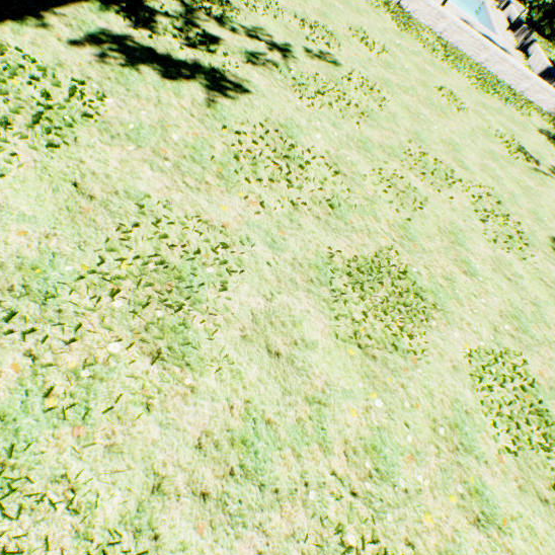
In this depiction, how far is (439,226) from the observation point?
6.68 meters

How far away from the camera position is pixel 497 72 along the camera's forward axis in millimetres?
16170

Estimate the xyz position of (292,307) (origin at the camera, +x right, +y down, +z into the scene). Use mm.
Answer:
(185, 387, 4139)

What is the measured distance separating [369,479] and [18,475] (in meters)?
3.14

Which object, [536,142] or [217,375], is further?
[536,142]

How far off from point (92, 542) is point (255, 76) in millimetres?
7657

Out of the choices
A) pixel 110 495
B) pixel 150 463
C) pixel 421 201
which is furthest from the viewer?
pixel 421 201

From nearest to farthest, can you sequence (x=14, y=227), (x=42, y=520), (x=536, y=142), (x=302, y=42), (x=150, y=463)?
(x=42, y=520) < (x=150, y=463) < (x=14, y=227) < (x=302, y=42) < (x=536, y=142)

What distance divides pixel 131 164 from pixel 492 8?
141ft

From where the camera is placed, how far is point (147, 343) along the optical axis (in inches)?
126

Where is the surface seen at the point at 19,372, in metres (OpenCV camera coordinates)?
(-2.16, 0.79, 2.65)

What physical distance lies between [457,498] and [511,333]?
3.31 metres

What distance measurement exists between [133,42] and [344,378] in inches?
258

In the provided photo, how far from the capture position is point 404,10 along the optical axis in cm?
1538

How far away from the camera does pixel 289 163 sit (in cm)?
572

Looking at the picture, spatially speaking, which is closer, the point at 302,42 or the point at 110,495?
the point at 110,495

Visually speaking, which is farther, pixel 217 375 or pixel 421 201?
pixel 421 201

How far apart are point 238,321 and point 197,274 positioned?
2.42 feet

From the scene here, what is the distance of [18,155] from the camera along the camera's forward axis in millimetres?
3679

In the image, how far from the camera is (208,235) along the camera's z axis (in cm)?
419

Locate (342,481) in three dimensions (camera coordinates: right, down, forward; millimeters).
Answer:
(652, 2046, 3221)

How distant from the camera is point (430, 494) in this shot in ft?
11.8

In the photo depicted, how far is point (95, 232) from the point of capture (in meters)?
3.58
